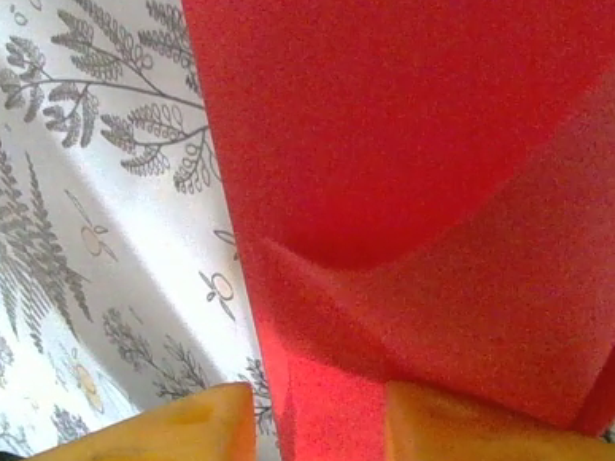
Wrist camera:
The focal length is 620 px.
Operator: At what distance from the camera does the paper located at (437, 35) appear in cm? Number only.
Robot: 6.4
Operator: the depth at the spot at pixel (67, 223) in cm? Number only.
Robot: 16.0
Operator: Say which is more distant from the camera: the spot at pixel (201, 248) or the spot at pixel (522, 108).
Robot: spot at pixel (201, 248)
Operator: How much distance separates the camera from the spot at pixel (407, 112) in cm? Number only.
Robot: 7.0
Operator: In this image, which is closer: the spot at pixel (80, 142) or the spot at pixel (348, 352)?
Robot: spot at pixel (348, 352)
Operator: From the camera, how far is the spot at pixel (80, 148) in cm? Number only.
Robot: 13.8
